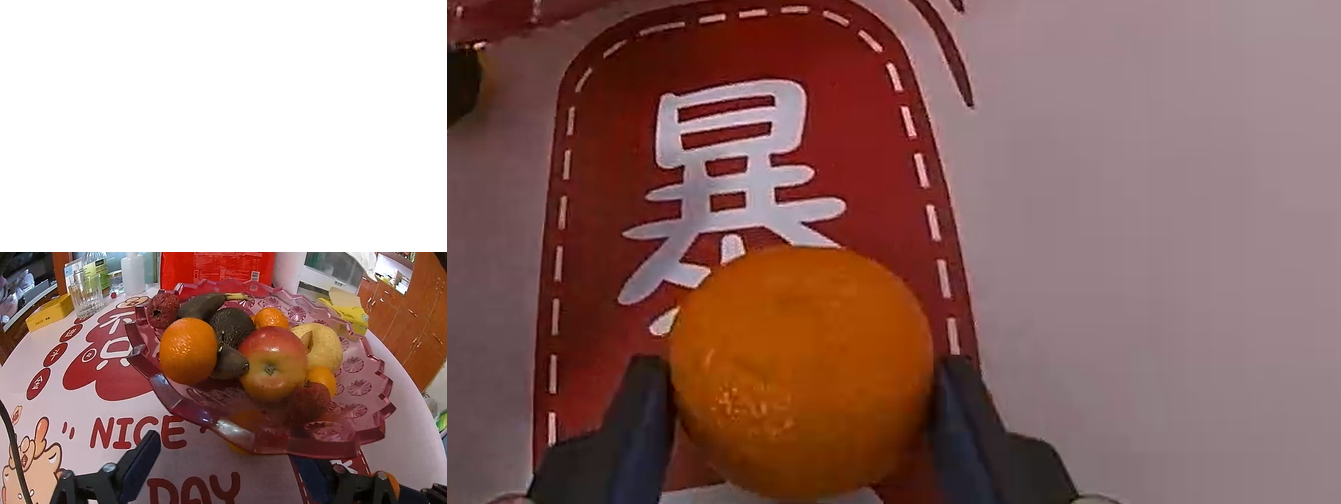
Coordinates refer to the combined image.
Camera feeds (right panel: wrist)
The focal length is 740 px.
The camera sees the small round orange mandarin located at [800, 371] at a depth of 10.5 cm.
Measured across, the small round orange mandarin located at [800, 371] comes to 4.1 cm.
